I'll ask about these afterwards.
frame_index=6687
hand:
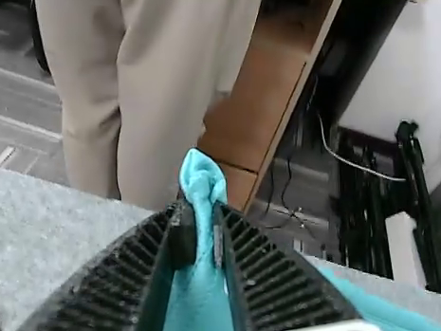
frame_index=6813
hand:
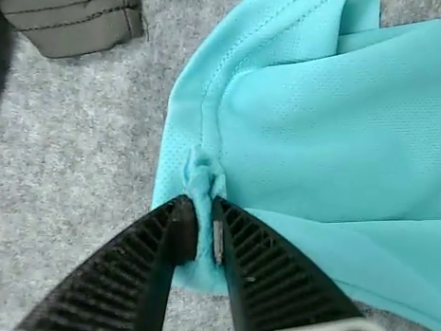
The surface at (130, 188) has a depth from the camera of 17cm.
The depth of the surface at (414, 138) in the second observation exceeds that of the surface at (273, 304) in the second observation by 6cm.
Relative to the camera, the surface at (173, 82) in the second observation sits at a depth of 16cm.
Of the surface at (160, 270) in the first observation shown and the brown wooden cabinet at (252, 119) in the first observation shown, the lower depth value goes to the surface at (160, 270) in the first observation shown.
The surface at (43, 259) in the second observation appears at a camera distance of 18cm.
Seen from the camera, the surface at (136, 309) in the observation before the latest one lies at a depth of 9cm.
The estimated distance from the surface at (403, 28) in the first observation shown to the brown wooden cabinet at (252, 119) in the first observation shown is 60cm.
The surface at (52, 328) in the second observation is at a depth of 8cm.
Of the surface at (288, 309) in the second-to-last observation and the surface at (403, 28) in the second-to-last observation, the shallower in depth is the surface at (288, 309) in the second-to-last observation.
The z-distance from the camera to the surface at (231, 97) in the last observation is 15cm.
